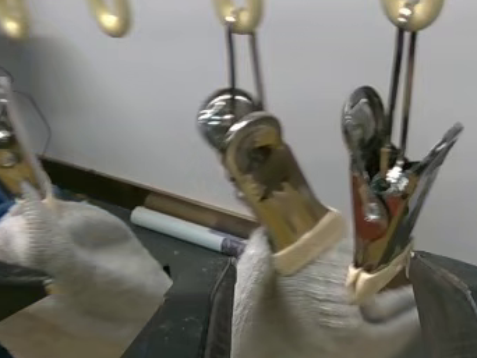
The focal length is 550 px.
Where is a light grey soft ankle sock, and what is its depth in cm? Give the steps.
Location: (69, 337)
Endpoints: (9, 350), (129, 229)
Apparent span = sqrt((129 - 9)**2 + (350 - 229)**2) = 170 px
Physical span ~ 6.9 cm
Depth = focal length * physical span / apparent span = 550 * 6.9 / 170 = 22.3 cm
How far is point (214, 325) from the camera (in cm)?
7.8
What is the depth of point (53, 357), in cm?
22.0
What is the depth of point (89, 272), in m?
0.215
